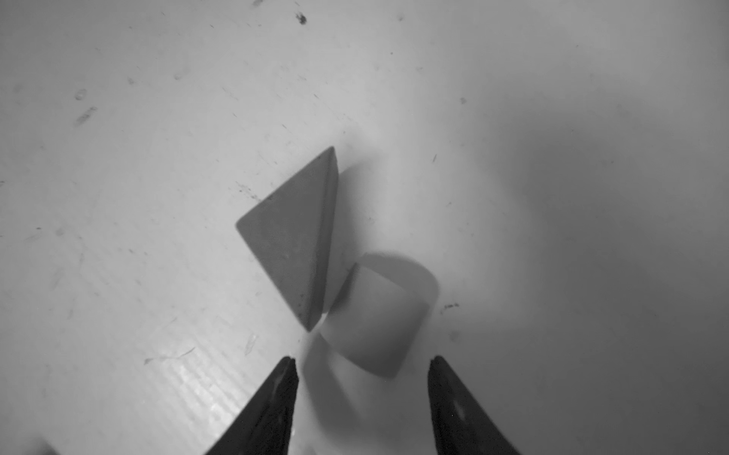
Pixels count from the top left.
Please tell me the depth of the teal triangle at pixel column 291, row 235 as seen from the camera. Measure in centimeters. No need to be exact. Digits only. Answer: 8
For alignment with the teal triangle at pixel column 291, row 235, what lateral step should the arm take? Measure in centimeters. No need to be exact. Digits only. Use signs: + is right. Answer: -2
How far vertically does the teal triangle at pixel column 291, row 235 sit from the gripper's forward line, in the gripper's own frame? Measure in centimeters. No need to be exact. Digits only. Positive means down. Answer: -5
